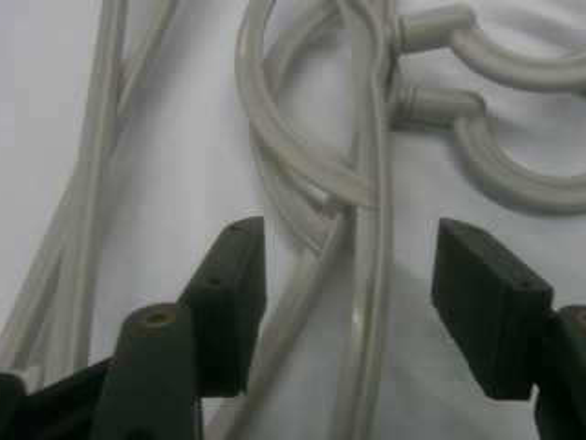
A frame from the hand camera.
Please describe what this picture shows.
Several grey plastic items resembling clothes hangers lie overlapping on a pale surface, with the dark jaws of a gripper visible in the foreground.
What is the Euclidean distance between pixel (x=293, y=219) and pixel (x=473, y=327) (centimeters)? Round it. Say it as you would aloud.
Seven centimetres.
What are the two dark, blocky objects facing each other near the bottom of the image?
The jaws of a gripper
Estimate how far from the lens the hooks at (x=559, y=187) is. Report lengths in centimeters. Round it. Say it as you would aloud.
Twelve centimetres.
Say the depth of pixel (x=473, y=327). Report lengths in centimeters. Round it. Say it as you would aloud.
Eight centimetres.
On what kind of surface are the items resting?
They are resting on a plain, whitish surface.
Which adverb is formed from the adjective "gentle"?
Gently
